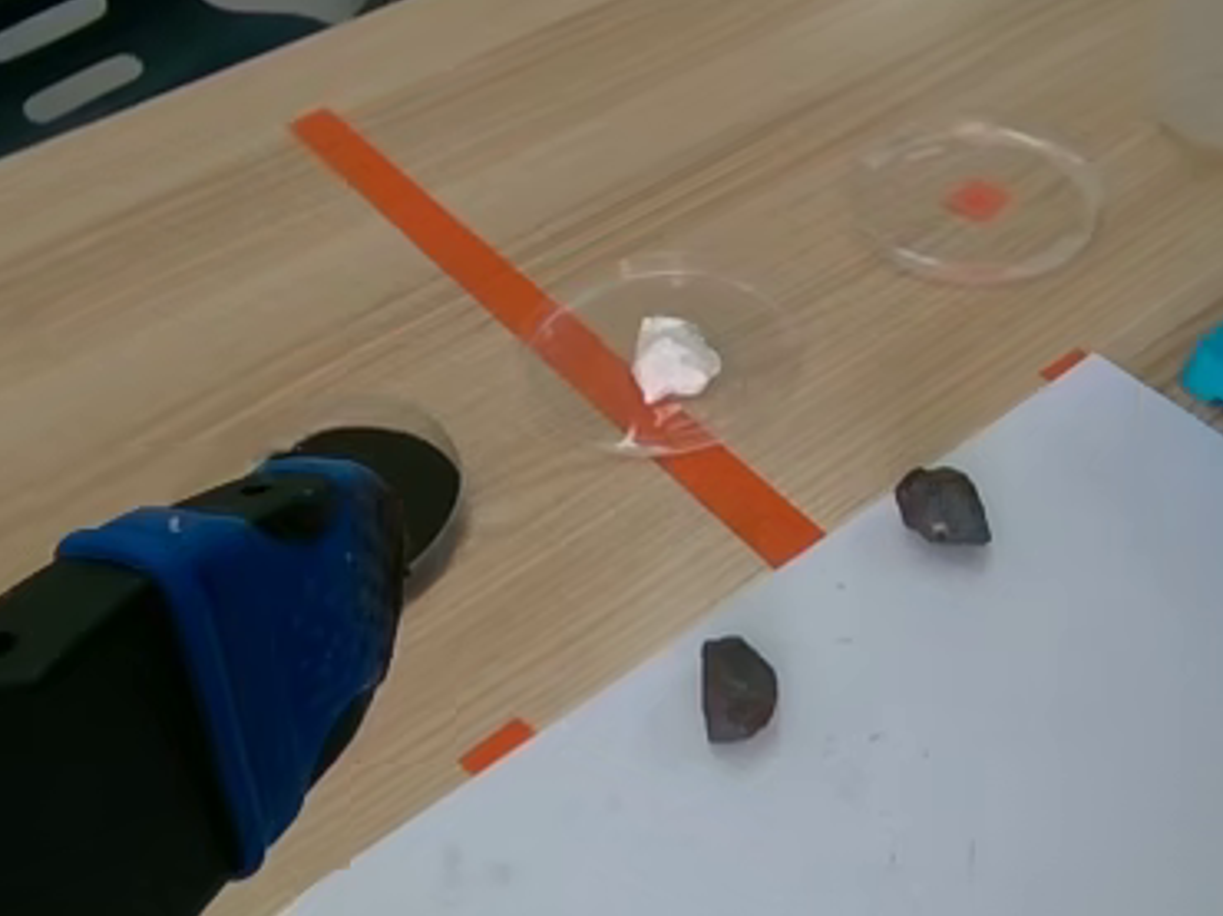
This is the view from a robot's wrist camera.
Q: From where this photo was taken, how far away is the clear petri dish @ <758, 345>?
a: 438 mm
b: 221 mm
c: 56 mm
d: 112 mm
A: a: 438 mm
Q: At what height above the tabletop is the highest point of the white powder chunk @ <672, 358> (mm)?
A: 16 mm
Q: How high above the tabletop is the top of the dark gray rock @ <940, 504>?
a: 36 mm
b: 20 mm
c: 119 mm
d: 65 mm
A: b: 20 mm
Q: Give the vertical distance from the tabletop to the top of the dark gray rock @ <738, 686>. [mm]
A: 20 mm
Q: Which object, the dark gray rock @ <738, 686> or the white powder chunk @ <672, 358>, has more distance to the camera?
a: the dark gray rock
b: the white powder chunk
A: b: the white powder chunk
